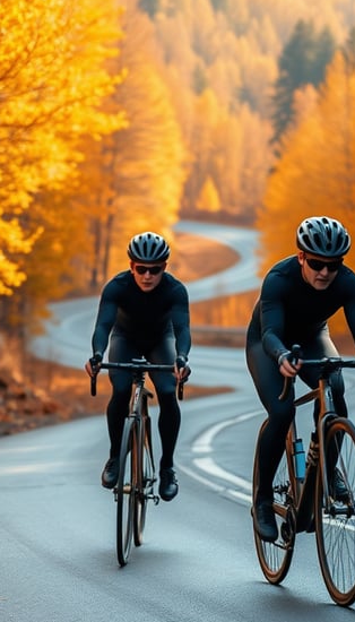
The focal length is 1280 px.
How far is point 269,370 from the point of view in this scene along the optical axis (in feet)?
23.5

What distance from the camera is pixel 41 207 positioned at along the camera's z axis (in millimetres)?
33910

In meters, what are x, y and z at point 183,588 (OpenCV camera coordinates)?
(0.04, 1.54, 7.24)

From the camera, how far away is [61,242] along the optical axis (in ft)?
119

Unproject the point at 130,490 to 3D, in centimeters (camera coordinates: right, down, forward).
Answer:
(-31, 117, 851)

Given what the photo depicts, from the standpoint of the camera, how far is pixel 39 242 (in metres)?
34.9

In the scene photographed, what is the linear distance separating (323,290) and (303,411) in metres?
18.9

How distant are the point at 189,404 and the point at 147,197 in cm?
3433

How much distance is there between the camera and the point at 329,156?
58.1 metres

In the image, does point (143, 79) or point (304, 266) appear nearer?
point (304, 266)

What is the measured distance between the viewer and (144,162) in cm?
6116

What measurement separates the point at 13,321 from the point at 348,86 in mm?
31195

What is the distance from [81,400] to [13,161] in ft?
38.6

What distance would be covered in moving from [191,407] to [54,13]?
10.6m

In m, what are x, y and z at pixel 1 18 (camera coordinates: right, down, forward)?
(-2.23, -3.70, 16.10)

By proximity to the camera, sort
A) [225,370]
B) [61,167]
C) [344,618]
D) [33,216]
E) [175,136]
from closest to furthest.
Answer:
[344,618], [61,167], [33,216], [225,370], [175,136]

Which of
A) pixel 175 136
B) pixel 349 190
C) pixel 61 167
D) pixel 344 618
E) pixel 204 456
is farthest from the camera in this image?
pixel 175 136

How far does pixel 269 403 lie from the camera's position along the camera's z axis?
23.3 ft

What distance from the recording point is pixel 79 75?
19.4 m

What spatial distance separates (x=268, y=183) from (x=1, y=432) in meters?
58.0

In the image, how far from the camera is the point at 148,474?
909 cm

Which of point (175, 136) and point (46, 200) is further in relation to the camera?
point (175, 136)

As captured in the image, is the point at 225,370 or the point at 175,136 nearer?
the point at 225,370
